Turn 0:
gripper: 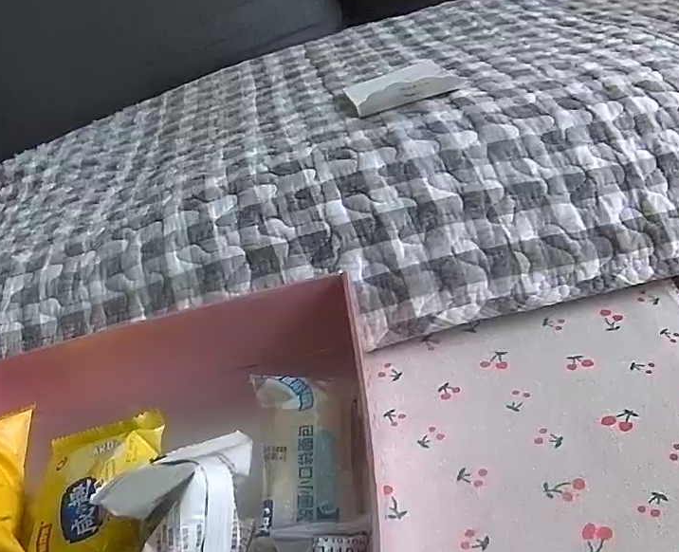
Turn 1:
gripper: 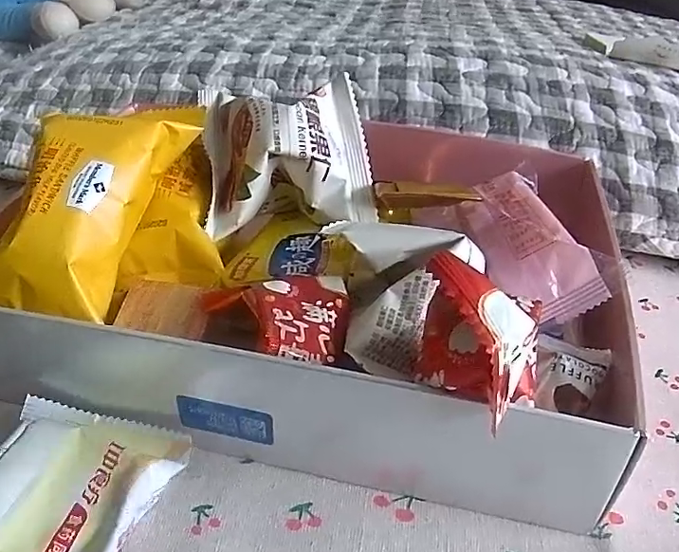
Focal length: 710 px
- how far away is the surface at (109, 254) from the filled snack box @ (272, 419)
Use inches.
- 3.4 inches.
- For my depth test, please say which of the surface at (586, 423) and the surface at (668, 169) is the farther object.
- The surface at (668, 169).
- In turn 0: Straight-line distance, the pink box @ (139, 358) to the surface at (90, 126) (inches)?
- 20.0 inches.
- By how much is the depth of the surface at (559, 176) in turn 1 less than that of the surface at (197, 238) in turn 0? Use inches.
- 2.4 inches.
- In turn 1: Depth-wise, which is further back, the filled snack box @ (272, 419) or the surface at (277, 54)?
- The surface at (277, 54).
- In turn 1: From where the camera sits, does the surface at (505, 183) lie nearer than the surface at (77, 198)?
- No.
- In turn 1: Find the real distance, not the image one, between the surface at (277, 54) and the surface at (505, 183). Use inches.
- 8.5 inches.
